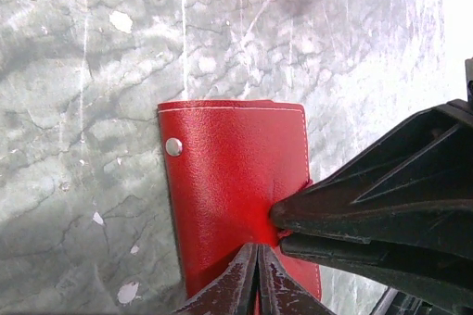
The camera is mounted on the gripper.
the metal snap stud at (174, 148) lateral offset: Left by 0.03m.
the metal snap stud at (174, 148) camera depth: 0.13m.
